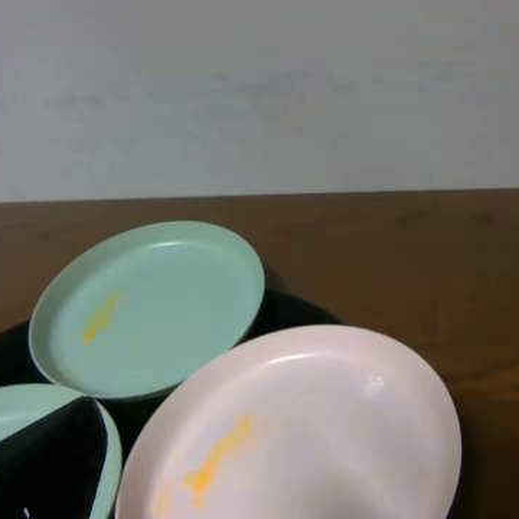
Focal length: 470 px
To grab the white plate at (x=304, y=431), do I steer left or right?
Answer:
Left for the white plate at (x=304, y=431).
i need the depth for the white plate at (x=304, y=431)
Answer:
It's roughly 274 mm from the lens.
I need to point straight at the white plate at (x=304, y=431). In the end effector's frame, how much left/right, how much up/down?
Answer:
Move 11 mm left and 136 mm down.
